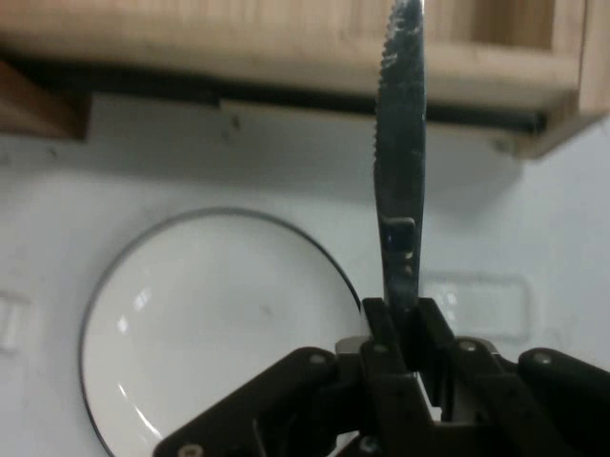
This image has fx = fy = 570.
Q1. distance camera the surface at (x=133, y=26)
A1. About 284 mm from the camera.

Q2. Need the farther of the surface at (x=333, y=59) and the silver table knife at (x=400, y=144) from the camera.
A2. The surface at (x=333, y=59) is more distant.

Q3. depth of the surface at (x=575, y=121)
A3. Close to 287 mm.

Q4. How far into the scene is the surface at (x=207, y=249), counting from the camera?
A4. Roughly 377 mm.

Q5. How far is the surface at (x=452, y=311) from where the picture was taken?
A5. I'd say 368 mm.

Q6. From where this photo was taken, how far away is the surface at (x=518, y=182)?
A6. The camera is 378 mm from the surface at (x=518, y=182).

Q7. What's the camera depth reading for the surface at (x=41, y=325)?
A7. Maybe 382 mm.

